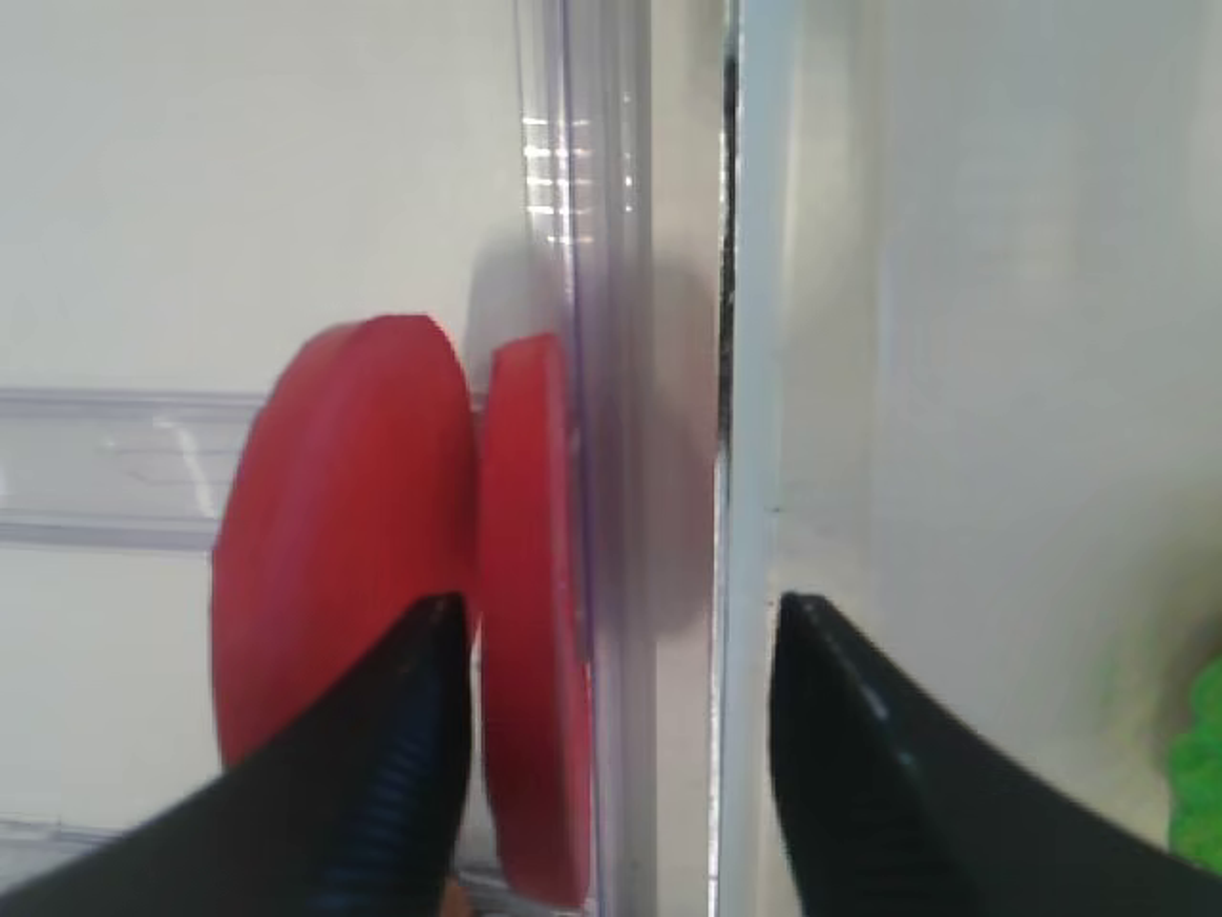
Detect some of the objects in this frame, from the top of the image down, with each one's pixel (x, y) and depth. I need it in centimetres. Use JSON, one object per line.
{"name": "clear plastic container", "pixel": [191, 193], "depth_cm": 17.7}
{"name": "clear plastic container", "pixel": [978, 367], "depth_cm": 16.4}
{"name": "red plastic object", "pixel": [352, 499], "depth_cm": 11.3}
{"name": "red plastic object", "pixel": [535, 690], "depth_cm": 9.7}

